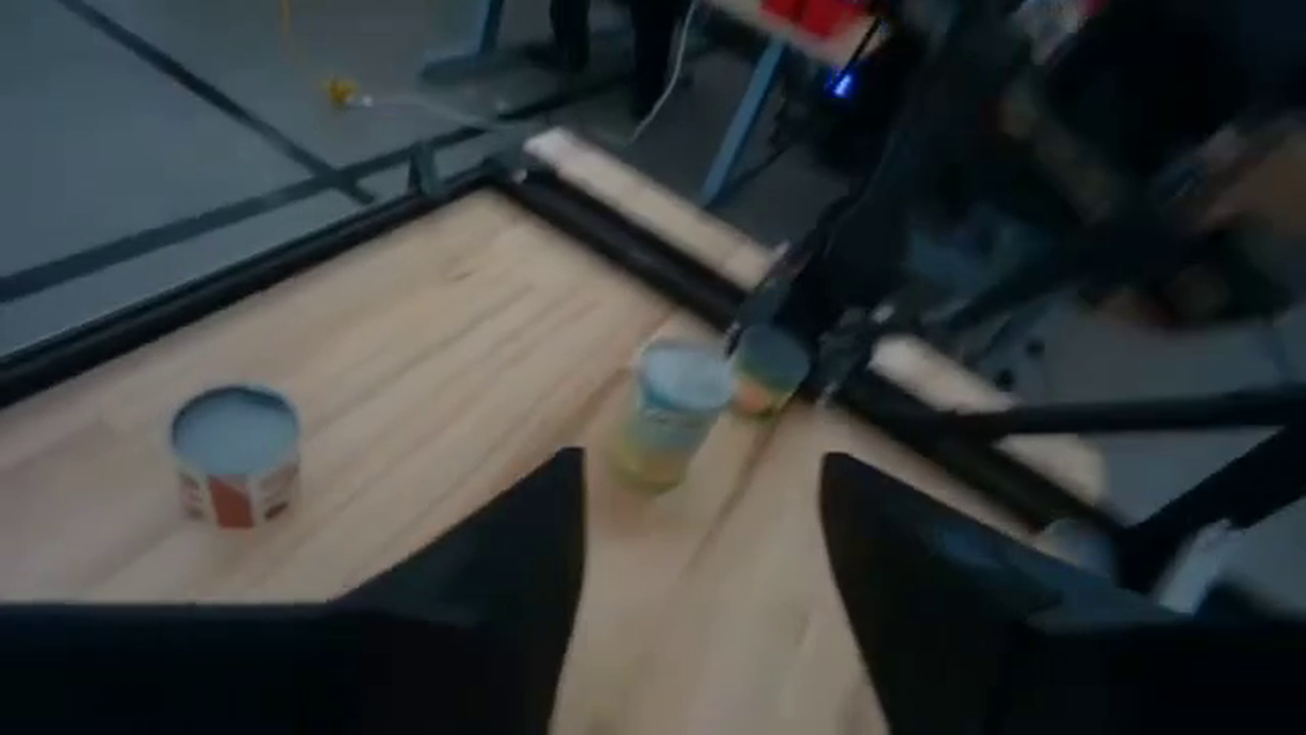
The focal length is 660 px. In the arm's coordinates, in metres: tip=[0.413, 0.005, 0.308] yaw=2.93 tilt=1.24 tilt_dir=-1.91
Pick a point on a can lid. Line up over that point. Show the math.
Can lid: pixel (237, 421)
Spot straight below the gripper: below the image
Offset right in the image ≈ -0.167 m
Offset up in the image ≈ 0.187 m
Image right, in the arm's axes = (cos(yaw), sin(yaw)) = (cos(2.93), sin(2.93)) = (-0.978, 0.210)
Image up, in the arm's axes = (-sin(yaw), cos(yaw)) = (-0.210, -0.978)
Move = offset right × image right + offset up × image up = -0.167 × (-0.978, 0.210) + 0.187 × (-0.210, -0.978) = (0.124, -0.218) m
New position = tip + move = (0.413, 0.005) + (0.124, -0.218) = (0.537, -0.213) m
Distance to move = √(0.124² + (-0.218)²) = 0.251 m
Lined up already (within 0.02 m)? 0.251 ≥ 0.02, so no
